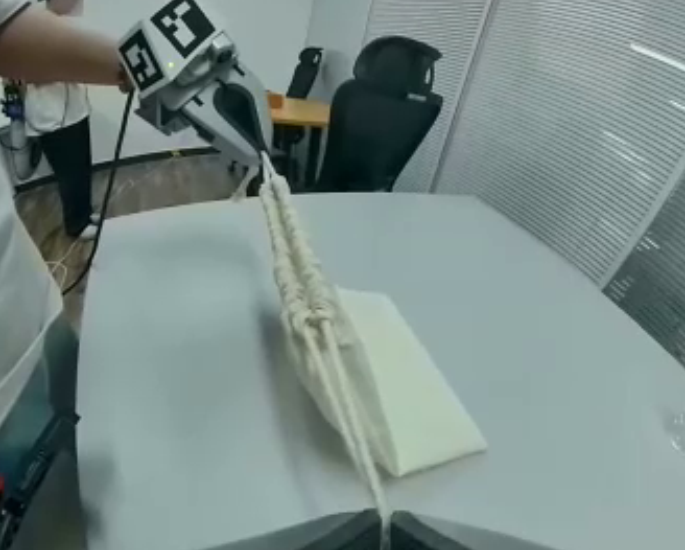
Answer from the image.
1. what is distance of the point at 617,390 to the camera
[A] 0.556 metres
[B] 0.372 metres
B
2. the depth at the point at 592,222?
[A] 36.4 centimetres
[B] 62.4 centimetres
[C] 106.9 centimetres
C
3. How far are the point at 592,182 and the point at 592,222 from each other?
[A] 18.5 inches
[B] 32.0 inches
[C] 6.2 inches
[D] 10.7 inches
C
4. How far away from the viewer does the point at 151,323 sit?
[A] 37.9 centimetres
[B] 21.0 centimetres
A
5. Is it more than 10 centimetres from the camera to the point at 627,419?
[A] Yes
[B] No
A
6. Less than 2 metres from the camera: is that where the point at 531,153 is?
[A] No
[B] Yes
B
